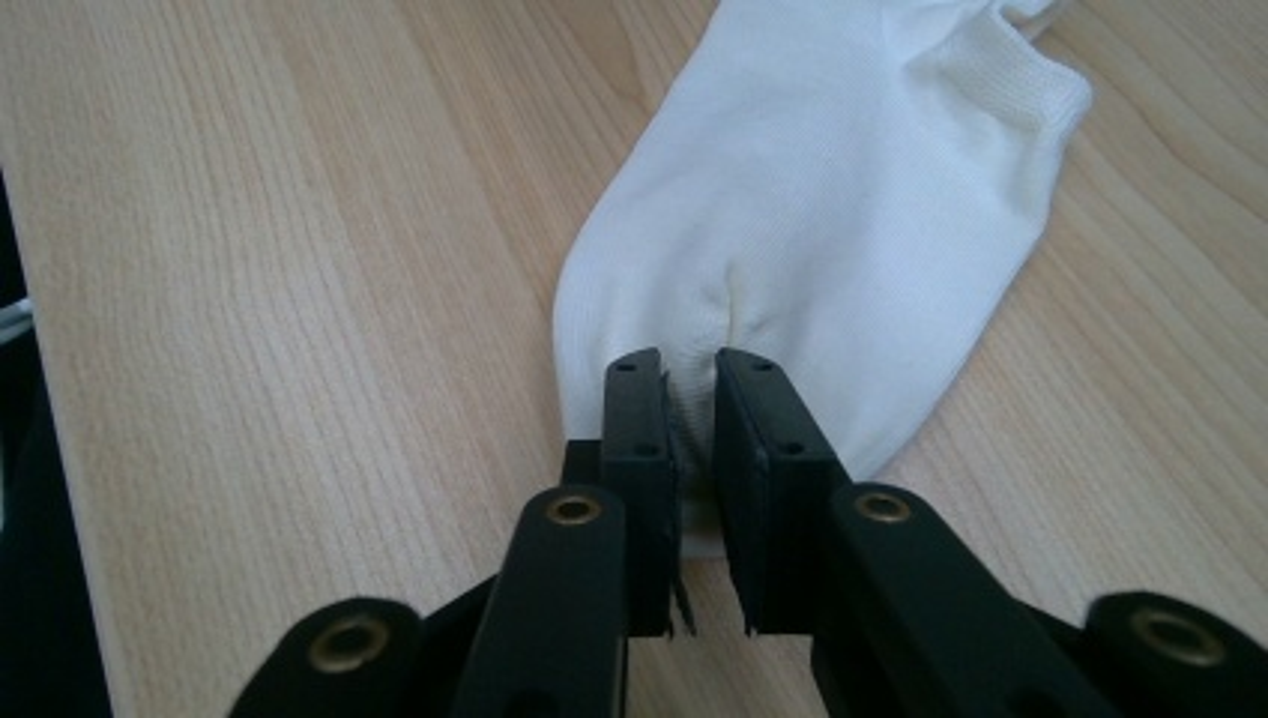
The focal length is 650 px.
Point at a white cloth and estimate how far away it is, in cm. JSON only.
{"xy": [811, 231], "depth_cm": 11.1}
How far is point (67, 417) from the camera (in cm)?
10.9
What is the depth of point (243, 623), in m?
0.099
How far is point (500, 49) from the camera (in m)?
0.145
